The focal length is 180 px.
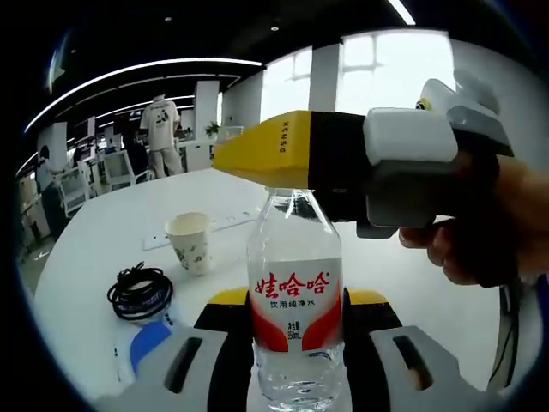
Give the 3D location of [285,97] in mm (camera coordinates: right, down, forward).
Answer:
(-158, -2362, 3230)

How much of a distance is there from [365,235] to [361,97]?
268.6 cm

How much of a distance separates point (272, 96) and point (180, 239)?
4.241 meters

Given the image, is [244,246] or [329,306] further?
[244,246]

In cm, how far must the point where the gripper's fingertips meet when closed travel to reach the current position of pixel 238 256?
19.4

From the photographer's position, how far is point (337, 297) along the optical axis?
83 millimetres

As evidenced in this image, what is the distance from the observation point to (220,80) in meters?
4.194

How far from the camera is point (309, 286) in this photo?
7.9 centimetres

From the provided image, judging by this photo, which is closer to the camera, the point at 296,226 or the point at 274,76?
the point at 296,226

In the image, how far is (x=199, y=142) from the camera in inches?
98.51

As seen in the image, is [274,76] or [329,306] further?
[274,76]

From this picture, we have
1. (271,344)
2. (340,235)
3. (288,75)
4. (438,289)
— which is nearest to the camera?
(271,344)

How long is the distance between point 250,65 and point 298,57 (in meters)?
1.602

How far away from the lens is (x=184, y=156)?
2434 mm

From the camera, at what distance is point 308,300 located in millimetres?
76

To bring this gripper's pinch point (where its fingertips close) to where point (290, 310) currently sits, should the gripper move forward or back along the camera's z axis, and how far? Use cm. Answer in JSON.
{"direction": "back", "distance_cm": 5.0}

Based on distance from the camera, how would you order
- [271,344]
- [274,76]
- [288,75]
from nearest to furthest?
[271,344] → [288,75] → [274,76]

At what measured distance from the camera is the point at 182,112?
4060 mm

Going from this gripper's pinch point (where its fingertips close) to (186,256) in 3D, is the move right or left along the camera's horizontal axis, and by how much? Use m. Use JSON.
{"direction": "left", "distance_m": 0.145}

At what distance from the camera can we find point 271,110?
3642 mm

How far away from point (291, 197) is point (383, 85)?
8.617ft

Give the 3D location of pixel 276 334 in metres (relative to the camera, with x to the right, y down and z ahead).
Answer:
(-0.008, 0.059, 0.073)

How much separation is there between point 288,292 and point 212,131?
140.22 inches

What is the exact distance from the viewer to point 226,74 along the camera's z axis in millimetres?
3779

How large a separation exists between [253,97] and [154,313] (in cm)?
501.9

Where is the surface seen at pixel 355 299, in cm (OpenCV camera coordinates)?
(3.3, 4.6, 8.4)

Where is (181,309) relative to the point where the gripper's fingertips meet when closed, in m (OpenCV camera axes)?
(-0.144, 0.078, 0.055)
